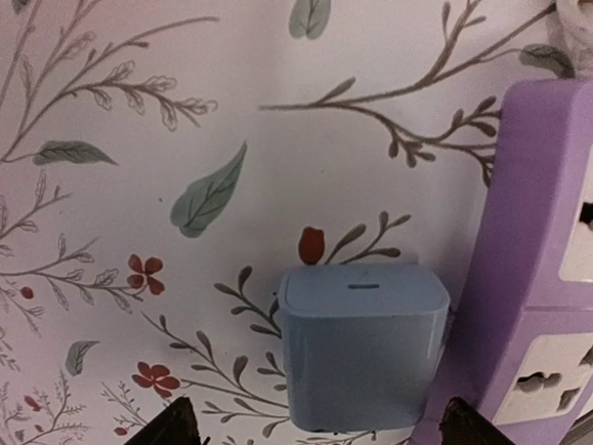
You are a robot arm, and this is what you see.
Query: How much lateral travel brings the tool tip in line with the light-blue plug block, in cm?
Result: 1.0cm to the right.
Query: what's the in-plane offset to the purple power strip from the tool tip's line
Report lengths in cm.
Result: 4.7cm to the right, then 4.2cm up.
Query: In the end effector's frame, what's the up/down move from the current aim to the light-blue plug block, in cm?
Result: 3.7cm up.
